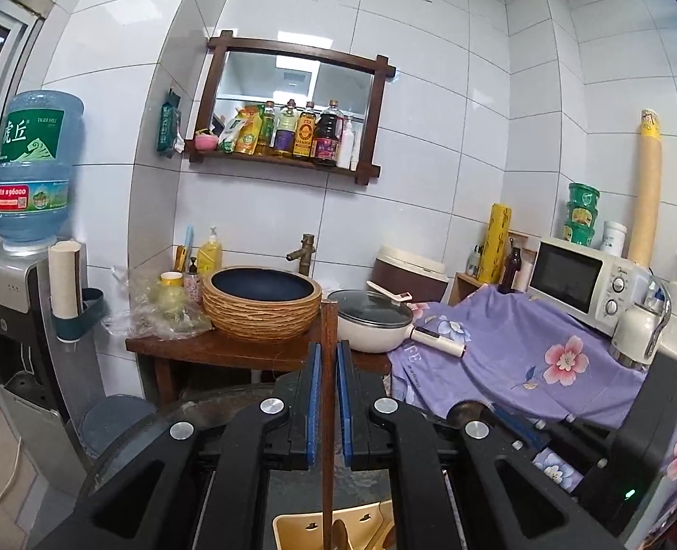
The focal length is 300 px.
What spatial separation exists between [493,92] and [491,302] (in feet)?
3.500

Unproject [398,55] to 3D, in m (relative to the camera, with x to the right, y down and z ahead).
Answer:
(0.275, -0.972, 1.018)

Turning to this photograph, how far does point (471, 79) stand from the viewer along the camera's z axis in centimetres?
110.3

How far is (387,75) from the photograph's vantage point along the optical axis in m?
1.005

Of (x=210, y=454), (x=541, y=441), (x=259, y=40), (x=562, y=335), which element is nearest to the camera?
(x=210, y=454)

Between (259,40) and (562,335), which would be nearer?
(562,335)

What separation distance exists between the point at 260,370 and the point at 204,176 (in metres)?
0.754

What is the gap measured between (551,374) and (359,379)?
929mm

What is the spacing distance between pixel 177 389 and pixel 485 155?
162.5 cm

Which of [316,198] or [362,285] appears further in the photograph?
[362,285]

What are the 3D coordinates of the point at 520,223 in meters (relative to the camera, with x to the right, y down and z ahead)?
(0.853, -0.240, 1.168)

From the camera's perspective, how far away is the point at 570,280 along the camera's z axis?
31.77 inches

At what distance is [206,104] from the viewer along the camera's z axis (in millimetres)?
907

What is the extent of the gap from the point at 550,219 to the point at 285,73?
125.4cm

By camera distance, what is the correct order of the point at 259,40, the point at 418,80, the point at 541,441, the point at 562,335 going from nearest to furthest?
the point at 541,441, the point at 562,335, the point at 259,40, the point at 418,80

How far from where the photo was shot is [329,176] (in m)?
1.119

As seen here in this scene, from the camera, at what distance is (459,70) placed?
108.1cm

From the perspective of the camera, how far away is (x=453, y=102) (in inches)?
44.27

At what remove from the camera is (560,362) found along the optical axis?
0.692m

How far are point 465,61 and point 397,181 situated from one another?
77.4 cm

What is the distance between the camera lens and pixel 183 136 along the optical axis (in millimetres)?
914

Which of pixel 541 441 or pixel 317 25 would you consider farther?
pixel 317 25

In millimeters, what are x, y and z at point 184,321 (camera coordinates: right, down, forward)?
(-447, 135, 764)
